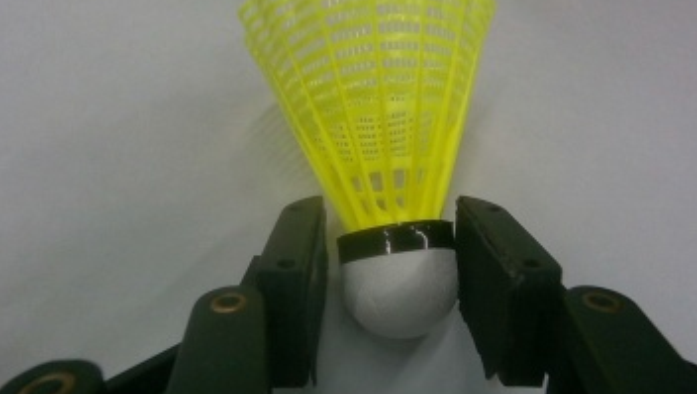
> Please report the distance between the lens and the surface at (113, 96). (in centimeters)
Approximately 13.3 cm.
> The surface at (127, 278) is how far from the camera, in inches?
Approximately 4.2 in.
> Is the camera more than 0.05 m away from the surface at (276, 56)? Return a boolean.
True
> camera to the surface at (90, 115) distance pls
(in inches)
Approximately 5.1 in.
